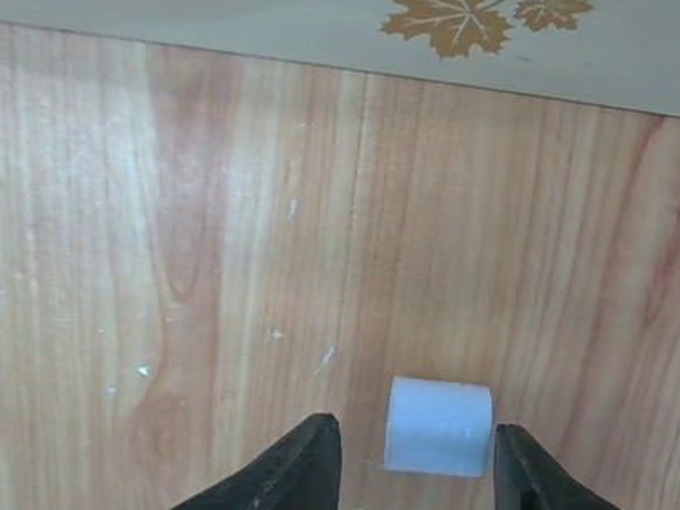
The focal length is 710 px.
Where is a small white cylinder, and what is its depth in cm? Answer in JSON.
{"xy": [439, 424], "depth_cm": 14.4}
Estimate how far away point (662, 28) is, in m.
0.111
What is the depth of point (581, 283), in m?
0.152
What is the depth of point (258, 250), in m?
0.145
